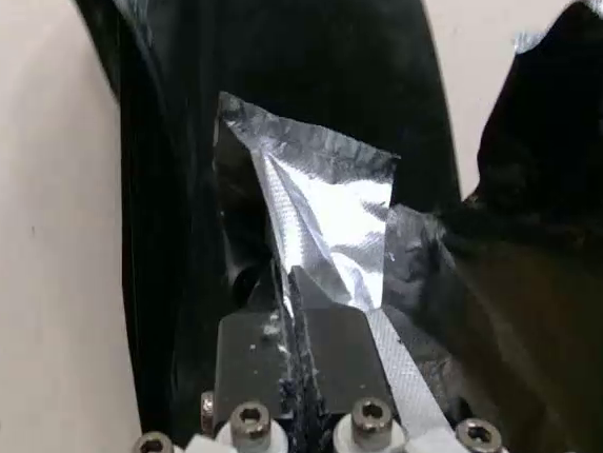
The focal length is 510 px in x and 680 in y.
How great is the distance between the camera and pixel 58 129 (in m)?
0.390

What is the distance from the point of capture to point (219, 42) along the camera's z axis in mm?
307

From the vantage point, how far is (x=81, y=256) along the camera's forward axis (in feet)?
1.355

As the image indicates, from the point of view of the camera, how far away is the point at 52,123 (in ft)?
1.272

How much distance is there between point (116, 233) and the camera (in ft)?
1.398

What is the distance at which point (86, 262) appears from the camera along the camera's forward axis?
16.38 inches

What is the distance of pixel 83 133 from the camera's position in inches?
15.76

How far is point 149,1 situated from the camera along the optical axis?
0.947 ft

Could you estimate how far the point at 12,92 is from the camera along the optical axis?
0.370m

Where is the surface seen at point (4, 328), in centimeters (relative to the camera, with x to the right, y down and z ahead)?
(-24.1, 6.2, 38.9)

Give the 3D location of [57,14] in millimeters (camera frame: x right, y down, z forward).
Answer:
(-188, -123, 379)

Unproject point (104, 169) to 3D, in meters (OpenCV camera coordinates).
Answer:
(-0.164, -0.036, 0.413)
